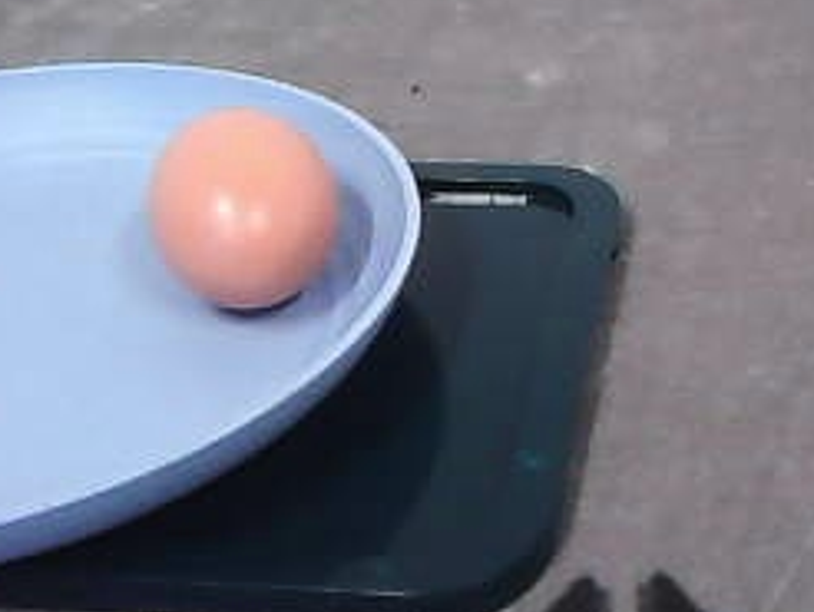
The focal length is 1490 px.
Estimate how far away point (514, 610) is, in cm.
28.7
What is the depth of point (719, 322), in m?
0.36
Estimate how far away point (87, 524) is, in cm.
27.4
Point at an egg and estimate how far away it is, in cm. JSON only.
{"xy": [239, 190], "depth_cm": 33.8}
